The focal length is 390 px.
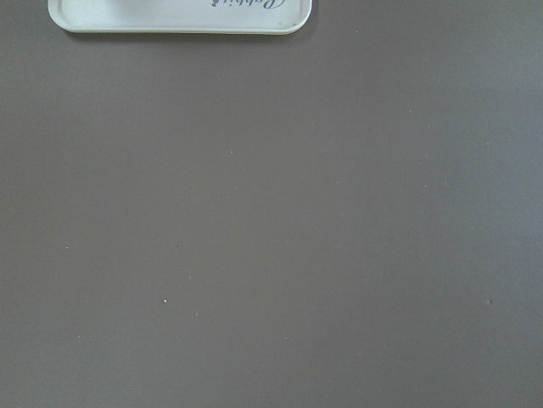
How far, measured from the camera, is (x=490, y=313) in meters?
0.431

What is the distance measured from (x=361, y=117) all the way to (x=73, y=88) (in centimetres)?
33.4

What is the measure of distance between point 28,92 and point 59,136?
0.066 m

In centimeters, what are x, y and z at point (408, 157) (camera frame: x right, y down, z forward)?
(15.5, -5.5, 44.7)

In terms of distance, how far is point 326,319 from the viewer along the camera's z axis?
0.432 meters

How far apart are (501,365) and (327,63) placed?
38.6 centimetres

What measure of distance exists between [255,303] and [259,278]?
27 mm

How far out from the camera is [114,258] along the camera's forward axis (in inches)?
17.29

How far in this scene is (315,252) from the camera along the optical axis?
438 mm

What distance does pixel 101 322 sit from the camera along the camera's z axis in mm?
433

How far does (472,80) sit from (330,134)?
176mm

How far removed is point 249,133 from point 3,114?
28.6 centimetres

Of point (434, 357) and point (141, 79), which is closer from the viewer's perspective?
point (434, 357)

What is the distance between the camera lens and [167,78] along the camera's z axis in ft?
1.499

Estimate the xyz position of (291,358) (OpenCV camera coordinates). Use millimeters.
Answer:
(21, 165, 428)

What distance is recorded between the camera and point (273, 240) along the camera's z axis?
1.443ft

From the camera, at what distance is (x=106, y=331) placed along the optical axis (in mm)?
432

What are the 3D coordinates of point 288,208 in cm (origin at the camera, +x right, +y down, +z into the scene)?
(1.8, 0.3, 44.3)

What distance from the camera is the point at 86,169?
1.469 ft
